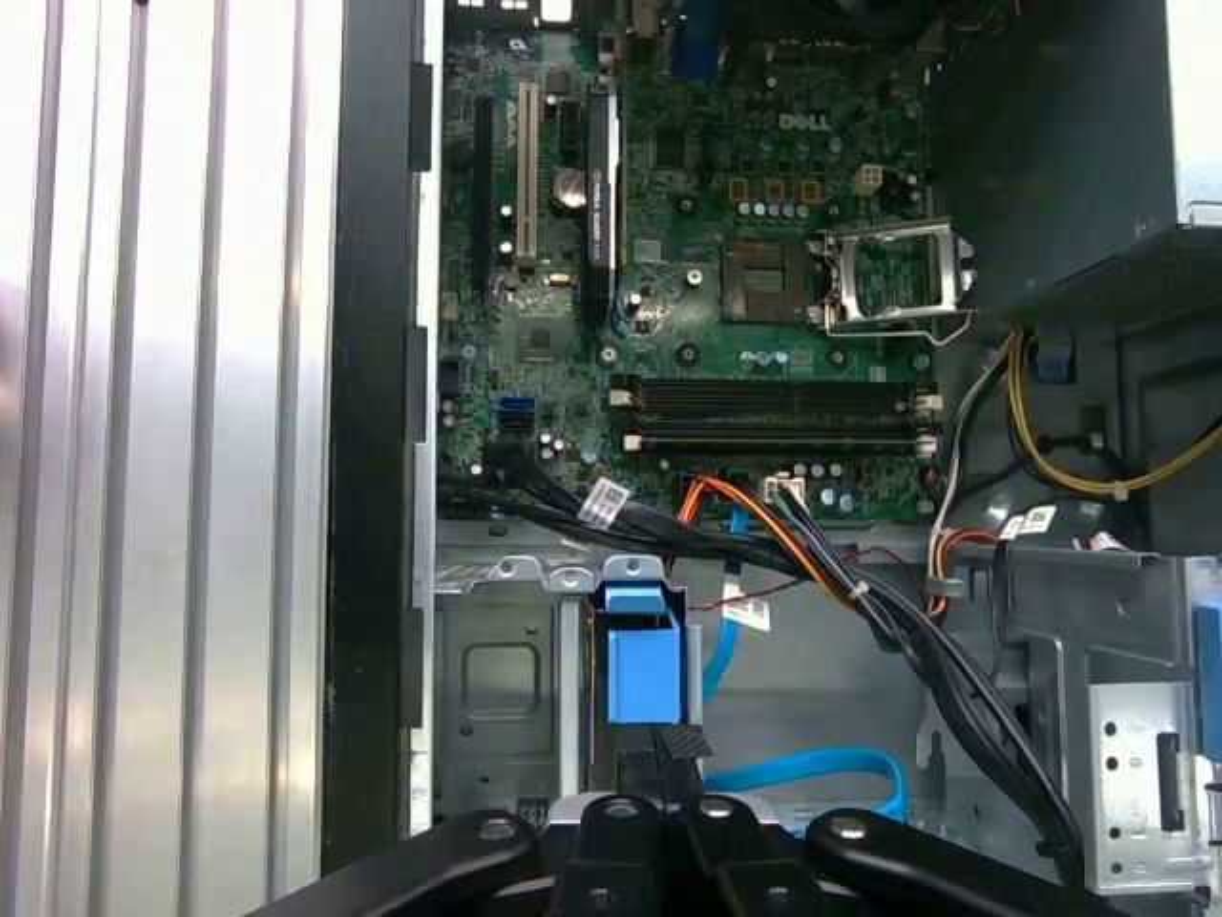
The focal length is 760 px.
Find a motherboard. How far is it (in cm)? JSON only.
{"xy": [646, 190], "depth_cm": 37.3}
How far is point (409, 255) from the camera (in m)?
0.207
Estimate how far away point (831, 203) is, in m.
0.379
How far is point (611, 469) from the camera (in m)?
0.360
